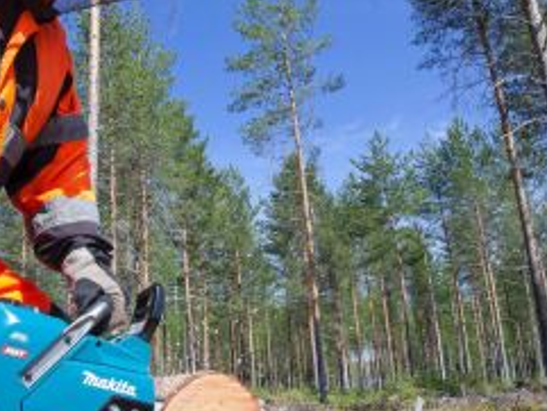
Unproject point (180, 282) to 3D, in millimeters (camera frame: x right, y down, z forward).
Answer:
(-4500, 3679, 28498)

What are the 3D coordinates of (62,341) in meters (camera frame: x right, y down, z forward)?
(-0.54, 0.35, 1.49)

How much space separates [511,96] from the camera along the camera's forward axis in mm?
14765

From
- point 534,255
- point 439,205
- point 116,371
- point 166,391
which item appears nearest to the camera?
point 116,371

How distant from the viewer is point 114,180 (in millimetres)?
19081

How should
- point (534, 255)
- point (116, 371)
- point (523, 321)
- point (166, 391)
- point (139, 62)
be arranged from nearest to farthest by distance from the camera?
point (116, 371)
point (166, 391)
point (534, 255)
point (139, 62)
point (523, 321)

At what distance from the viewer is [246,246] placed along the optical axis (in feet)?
107

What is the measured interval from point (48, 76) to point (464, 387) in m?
24.3

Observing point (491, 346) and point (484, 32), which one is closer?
point (484, 32)

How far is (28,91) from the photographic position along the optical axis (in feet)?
6.53

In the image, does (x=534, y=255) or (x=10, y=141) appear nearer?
(x=10, y=141)

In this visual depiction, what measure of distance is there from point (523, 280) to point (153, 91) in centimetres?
2781

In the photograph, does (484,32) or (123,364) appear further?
(484,32)

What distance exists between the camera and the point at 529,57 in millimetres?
14238

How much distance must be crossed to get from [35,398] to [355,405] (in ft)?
51.3

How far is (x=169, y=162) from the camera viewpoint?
1966cm

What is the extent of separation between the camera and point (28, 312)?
4.80ft

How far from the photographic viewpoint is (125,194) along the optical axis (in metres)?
21.2

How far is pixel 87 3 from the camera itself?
208 centimetres

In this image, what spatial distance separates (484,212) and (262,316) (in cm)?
1995

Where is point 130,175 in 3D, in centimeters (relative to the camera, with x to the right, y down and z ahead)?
(-501, -101, 2075)

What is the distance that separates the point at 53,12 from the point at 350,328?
43.9 m

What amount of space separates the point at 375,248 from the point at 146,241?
15.1 metres
